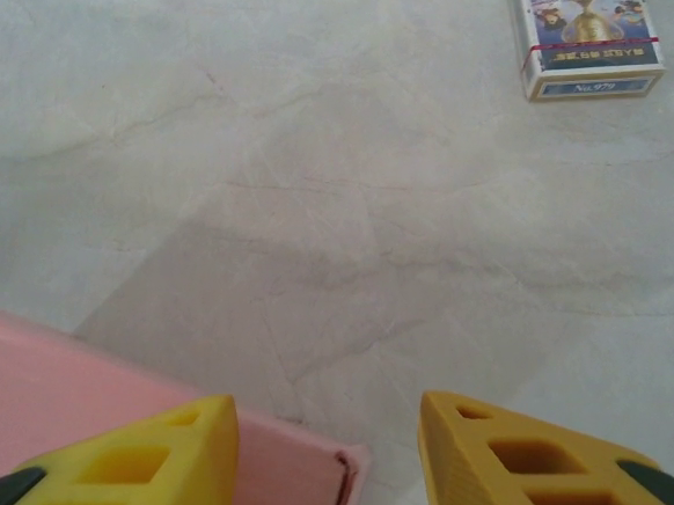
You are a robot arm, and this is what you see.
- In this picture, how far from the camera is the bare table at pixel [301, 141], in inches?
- I'd estimate 9.7 in.
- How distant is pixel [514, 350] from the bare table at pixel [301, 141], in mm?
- I'd say 148 mm.
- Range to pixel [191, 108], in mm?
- 262 mm or so.
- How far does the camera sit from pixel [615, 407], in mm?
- Maybe 187 mm.
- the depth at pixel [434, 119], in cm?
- Around 24.4 cm.
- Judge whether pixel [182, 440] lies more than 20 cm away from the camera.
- No.
